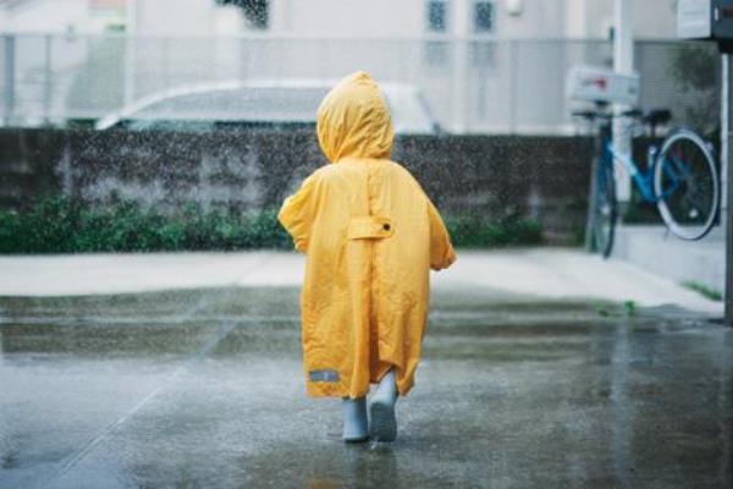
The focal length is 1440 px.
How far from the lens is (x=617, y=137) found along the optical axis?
12211 mm

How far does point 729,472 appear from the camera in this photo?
477cm

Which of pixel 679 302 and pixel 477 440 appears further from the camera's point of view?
pixel 679 302

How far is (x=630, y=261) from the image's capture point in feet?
37.3

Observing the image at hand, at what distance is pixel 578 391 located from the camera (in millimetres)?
6164

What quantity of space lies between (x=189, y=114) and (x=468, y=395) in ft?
25.6

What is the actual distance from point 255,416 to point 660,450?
1.59 m

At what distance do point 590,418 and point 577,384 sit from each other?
0.72 m

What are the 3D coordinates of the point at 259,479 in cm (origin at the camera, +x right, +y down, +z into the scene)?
(-35, 76, 466)

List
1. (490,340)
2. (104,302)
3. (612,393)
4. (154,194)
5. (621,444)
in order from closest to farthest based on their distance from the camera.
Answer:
(621,444) < (612,393) < (490,340) < (104,302) < (154,194)

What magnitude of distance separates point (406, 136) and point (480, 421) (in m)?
7.74

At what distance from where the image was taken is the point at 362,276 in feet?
16.4

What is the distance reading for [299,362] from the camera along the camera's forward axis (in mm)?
6953

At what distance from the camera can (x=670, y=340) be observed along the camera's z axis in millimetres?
7527

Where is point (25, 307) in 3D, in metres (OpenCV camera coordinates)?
(-2.08, 0.38, 8.74)

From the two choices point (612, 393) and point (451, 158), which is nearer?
point (612, 393)

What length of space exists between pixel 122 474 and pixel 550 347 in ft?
10.4

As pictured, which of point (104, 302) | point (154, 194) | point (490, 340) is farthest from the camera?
point (154, 194)

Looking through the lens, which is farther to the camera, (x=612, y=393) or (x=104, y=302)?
(x=104, y=302)

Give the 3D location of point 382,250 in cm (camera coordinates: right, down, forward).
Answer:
(6, 2, 504)

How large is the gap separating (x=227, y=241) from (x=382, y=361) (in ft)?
24.9

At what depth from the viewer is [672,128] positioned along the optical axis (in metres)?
13.7

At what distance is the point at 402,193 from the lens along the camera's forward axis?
512 cm
